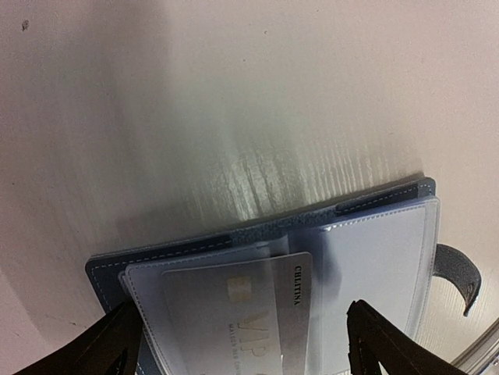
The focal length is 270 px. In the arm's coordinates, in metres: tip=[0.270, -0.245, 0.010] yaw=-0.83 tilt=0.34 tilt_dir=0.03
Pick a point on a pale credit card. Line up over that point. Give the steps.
Pale credit card: pixel (222, 308)
Where the gripper would land: (240, 318)
Gap right in the picture ≈ -0.007 m
Gap up in the picture ≈ 0.005 m
Picture right, in the arm's axes = (cos(yaw), sin(yaw)) = (cos(-0.83), sin(-0.83)) = (0.675, -0.738)
Picture up, in the arm's axes = (-sin(yaw), cos(yaw)) = (0.738, 0.675)
Move = gap right × picture right + gap up × picture up = -0.007 × (0.675, -0.738) + 0.005 × (0.738, 0.675) = (-0.001, 0.009) m
Goal = tip + move = (0.270, -0.245) + (-0.001, 0.009) = (0.269, -0.236) m
Length of the move = √((-0.001)² + 0.009²) = 0.009 m
Lined up before the move (within 0.02 m)? 0.009 < 0.02, so yes
